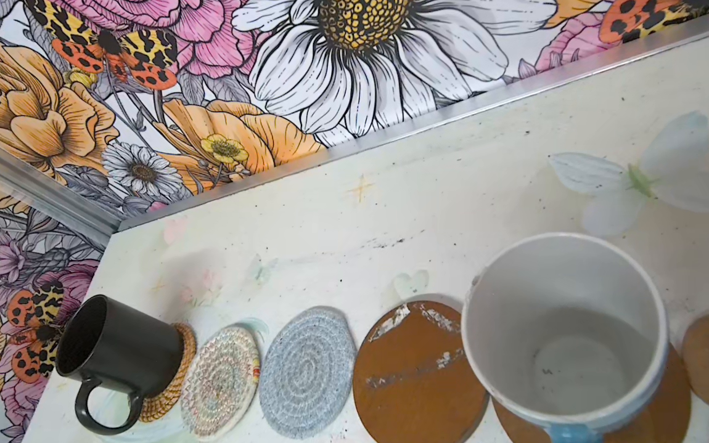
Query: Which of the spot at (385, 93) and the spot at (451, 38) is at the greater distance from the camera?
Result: spot at (385, 93)
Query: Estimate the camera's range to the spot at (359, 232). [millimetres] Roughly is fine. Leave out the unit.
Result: 430
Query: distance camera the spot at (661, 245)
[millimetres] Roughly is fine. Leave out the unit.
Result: 283
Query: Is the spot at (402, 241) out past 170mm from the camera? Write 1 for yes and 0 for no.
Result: 1
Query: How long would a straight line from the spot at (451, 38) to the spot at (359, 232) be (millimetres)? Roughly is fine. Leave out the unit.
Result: 201
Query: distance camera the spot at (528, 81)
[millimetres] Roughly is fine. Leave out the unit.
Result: 420
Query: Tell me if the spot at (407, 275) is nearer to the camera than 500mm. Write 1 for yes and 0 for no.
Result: 1
